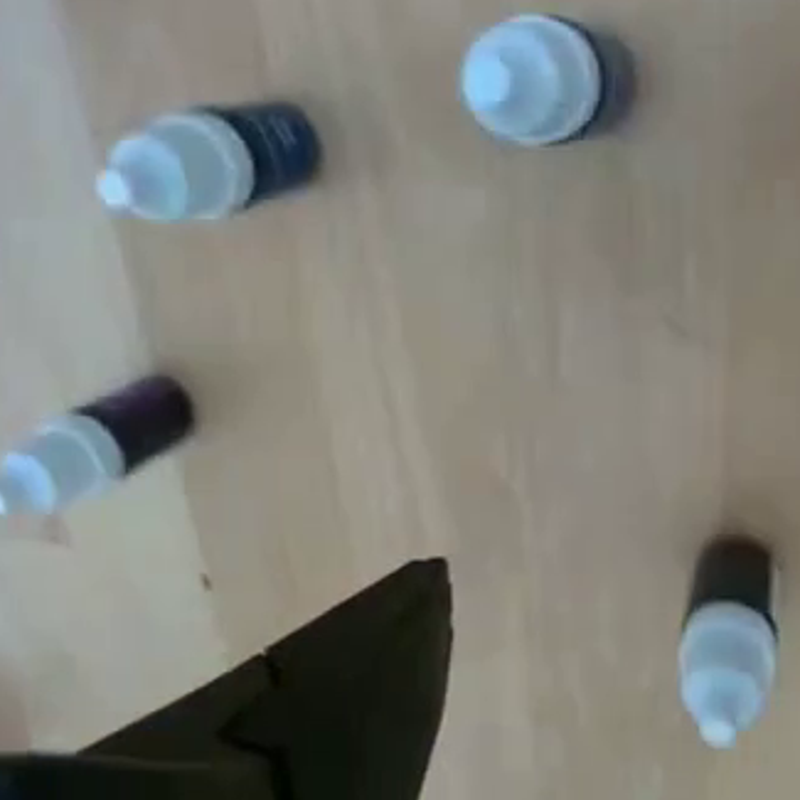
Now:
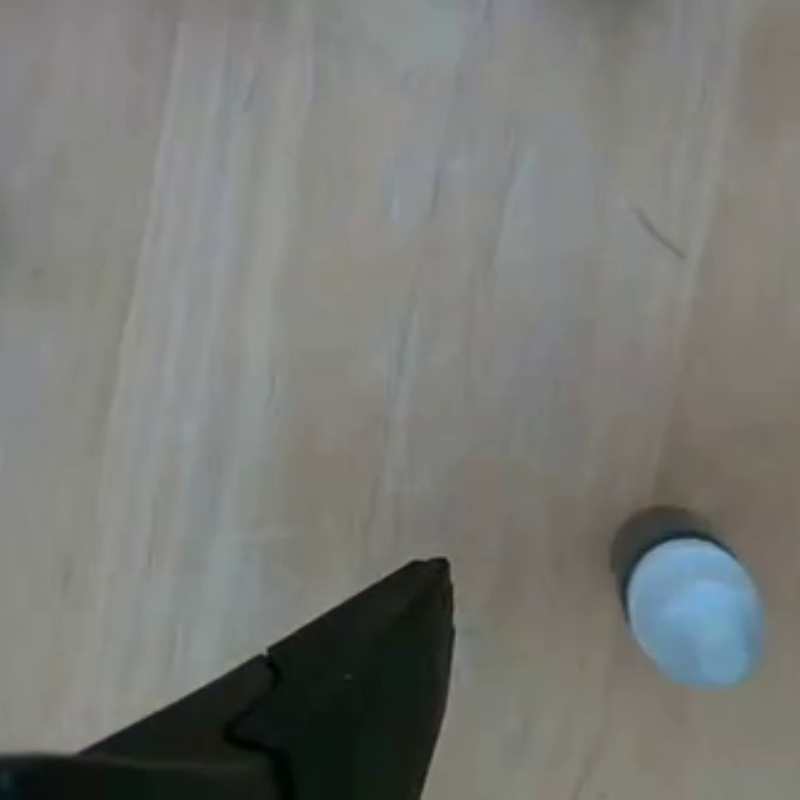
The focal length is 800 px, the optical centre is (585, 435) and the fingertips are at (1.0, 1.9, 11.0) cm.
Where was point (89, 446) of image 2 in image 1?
[337, 523]
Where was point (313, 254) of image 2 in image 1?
[432, 383]
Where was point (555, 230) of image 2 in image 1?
[597, 336]
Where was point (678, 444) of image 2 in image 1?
[733, 487]
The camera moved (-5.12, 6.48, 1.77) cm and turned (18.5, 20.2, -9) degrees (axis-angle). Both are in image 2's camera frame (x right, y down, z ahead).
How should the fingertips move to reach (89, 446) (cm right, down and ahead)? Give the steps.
Same point in image 1: (337, 523)
Lens distortion: small
With the camera's turn undone = (337, 523) rotated by (-18.5, -20.2, 9) degrees = (-116, 776)
Disparity in y = 776 - 446 = 330 px
Pixels from centre = 776 - 435 = 341 px
Depth = (focal length · move down - pixels from centre · move ahead) / disparity = (800 · 6.48 - 341 · 1.77) / 330 = (5184 - 603.57) / 330 = 4580.43 / 330 = 13.9 cm
Right of the camera = (x - centre x) · depth / focal length = (89 - 585) · 13.9 / 800 = -8.6 cm
Down from the camera = (y - centre y) · depth / focal length = (446 - 435) · 13.9 / 800 = 0.2 cm
From the fingertips = (right, down, depth) - fingertips = (-8.6, 0.2, 13.9) - (1.0, 1.9, 11.0) = (-9.6, -1.7, 2.9) cm
If I closed now, would that point be between the fingertips? no
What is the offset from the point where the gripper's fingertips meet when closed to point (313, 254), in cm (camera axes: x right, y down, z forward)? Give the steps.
Same point in image 1: (432, 383)
Lens distortion: small
With the camera's turn undone = (432, 383) rotated by (-18.5, -20.2, 9) degrees = (83, 606)
Disparity in y = 606 - 254 = 352 px
Pixels from centre = 606 - 435 = 171 px
Depth = (focal length · move down - pixels from centre · move ahead) / disparity = (800 · 6.48 - 171 · 1.77) / 352 = (5184 - 302.67) / 352 = 4881.33 / 352 = 13.9 cm
Right of the camera = (x - centre x) · depth / focal length = (313 - 585) · 13.9 / 800 = -4.7 cm
Down from the camera = (y - centre y) · depth / focal length = (254 - 435) · 13.9 / 800 = -3.1 cm
From the fingertips = (right, down, depth) - fingertips = (-4.7, -3.1, 13.9) - (1.0, 1.9, 11.0) = (-5.7, -5.0, 2.9) cm
If I closed now, would that point be between the fingertips? no
